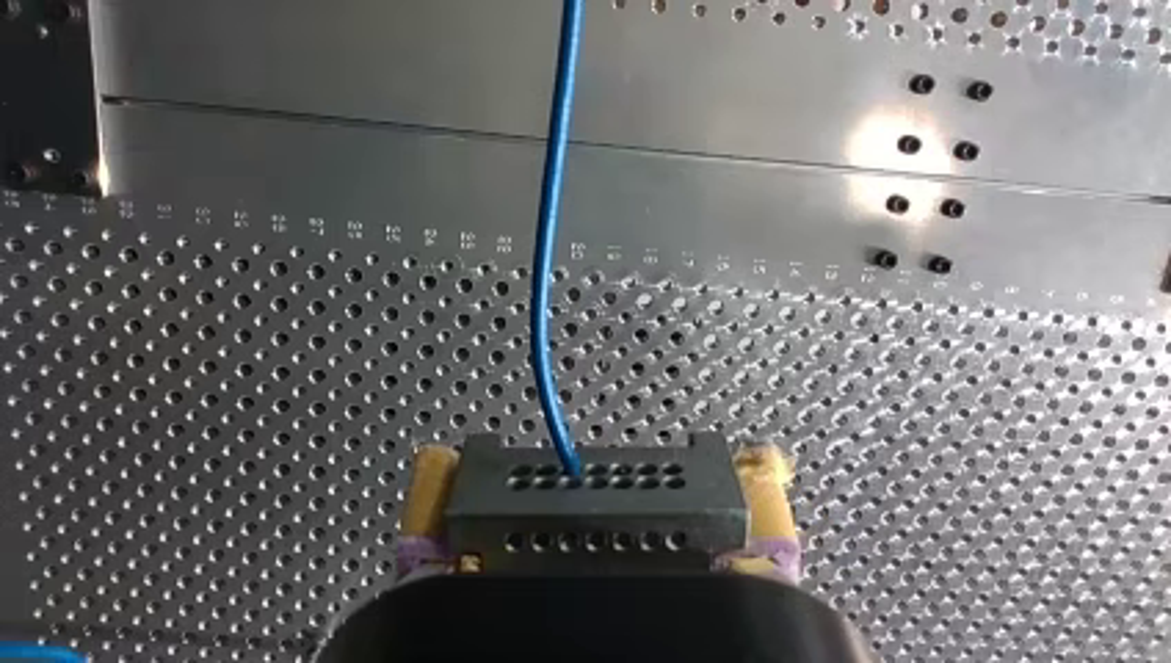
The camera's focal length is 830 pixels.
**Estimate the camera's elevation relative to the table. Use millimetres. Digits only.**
445

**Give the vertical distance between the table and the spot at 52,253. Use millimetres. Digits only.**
0

